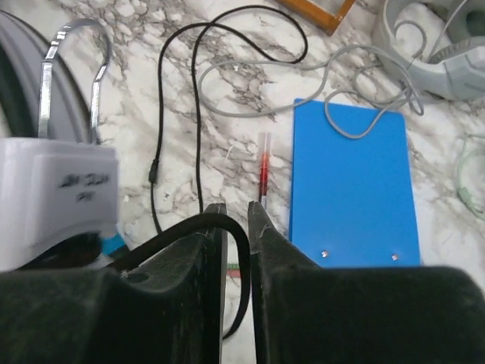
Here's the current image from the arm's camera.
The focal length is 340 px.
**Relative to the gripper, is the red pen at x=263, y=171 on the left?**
Nope.

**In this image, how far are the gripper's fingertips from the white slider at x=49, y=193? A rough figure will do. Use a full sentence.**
The distance separating the white slider at x=49, y=193 from the fingertips is 8 centimeters.

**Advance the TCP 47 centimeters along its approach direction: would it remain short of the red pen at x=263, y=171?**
Nope.

